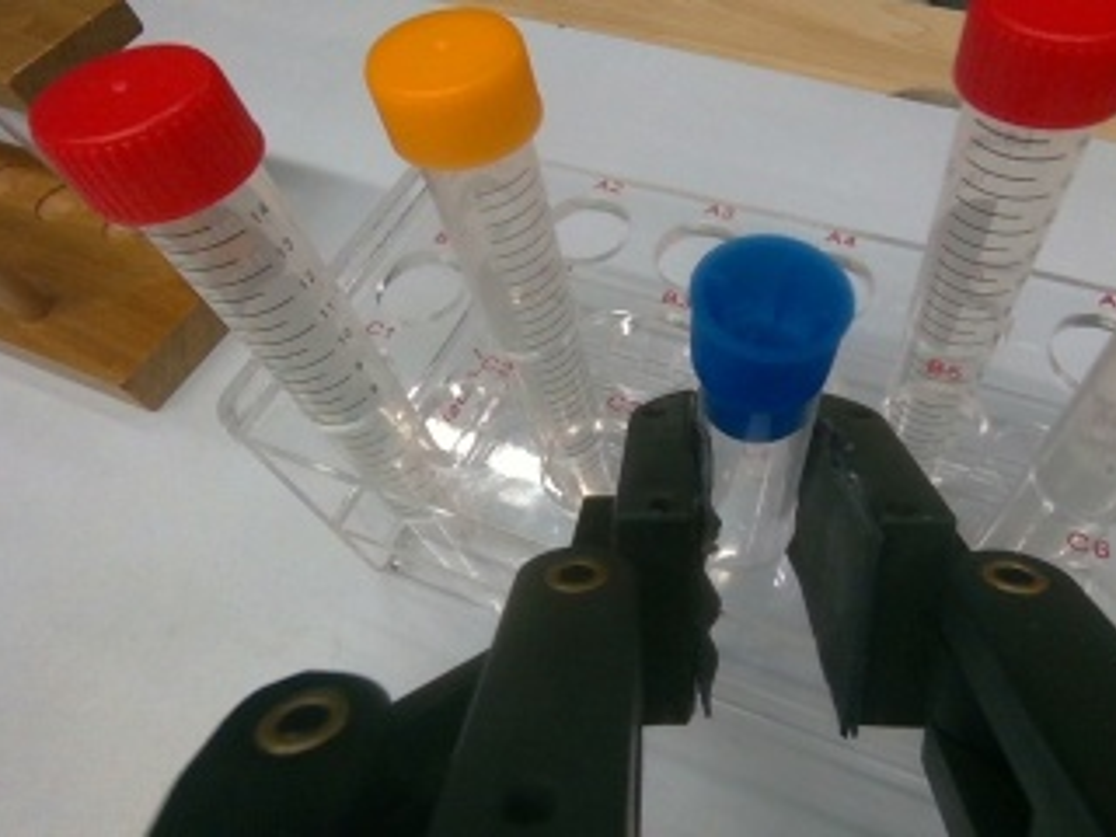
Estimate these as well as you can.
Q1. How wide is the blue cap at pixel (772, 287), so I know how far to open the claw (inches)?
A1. 0.5 in wide.

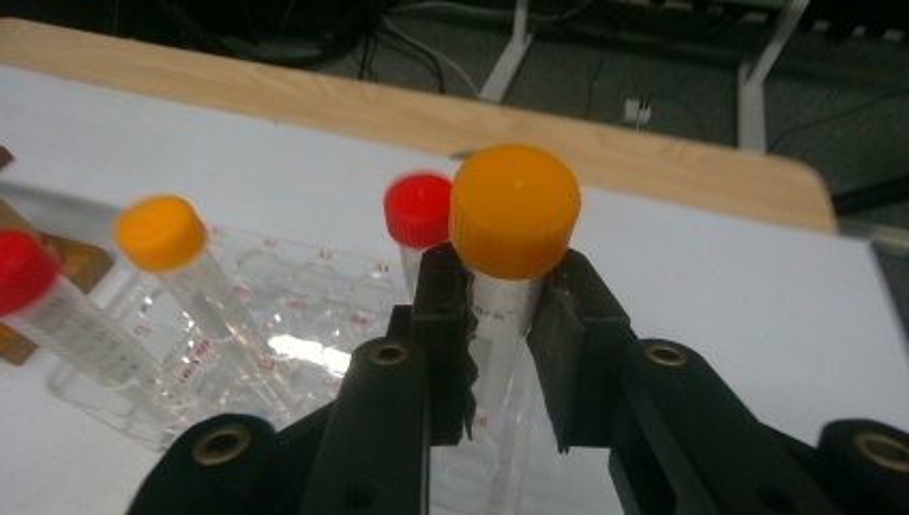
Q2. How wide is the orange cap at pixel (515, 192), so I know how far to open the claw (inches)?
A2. 0.7 in wide.

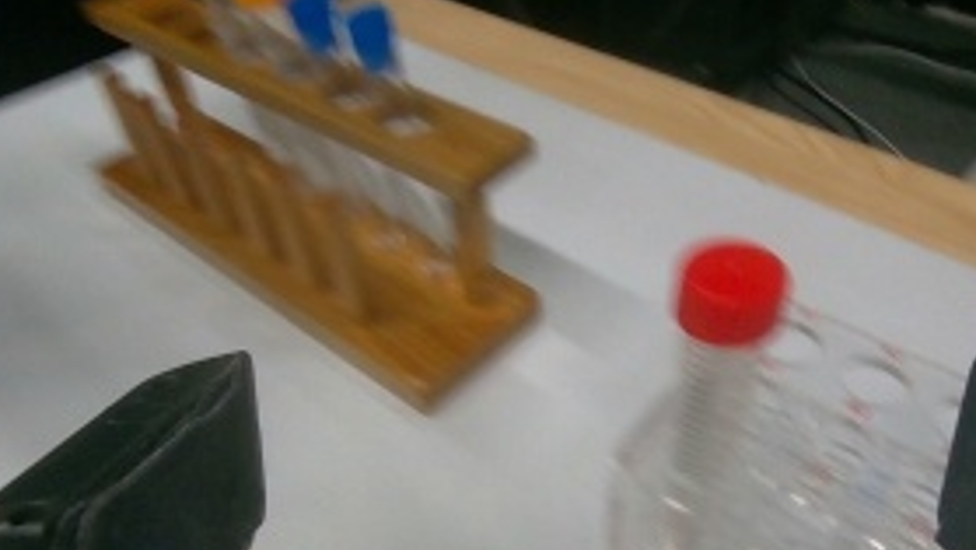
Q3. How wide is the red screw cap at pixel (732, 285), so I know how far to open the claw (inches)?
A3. 0.7 in wide.

